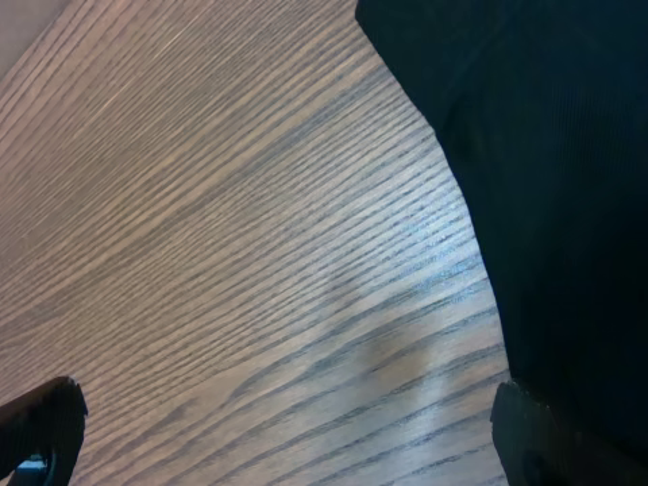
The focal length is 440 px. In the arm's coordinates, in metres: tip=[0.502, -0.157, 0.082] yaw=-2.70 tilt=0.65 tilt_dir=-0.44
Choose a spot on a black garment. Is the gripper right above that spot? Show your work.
Black garment: at (563, 88)
Where the gripper would land: (384, 340)
Error right in the image ~ 0.062 m
Error up in the image ~ 0.089 m
Image right, in the arm's axes = (cos(yaw), sin(yaw)) = (cos(-2.70), sin(-2.70)) = (-0.904, -0.427)
Image up, in the arm's axes = (-sin(yaw), cos(yaw)) = (0.427, -0.904)
Move = error right * image right + error up * image up = 0.062 * (-0.904, -0.427) + 0.089 * (0.427, -0.904) = (-0.018, -0.107) m
Target = tip + move = (0.502, -0.157) + (-0.018, -0.107) = (0.484, -0.264) m
Length of the move = sqrt((-0.018)**2 + (-0.107)**2) = 0.109 m
Lined up (within 0.02 m)? 0.109 >= 0.02, so no
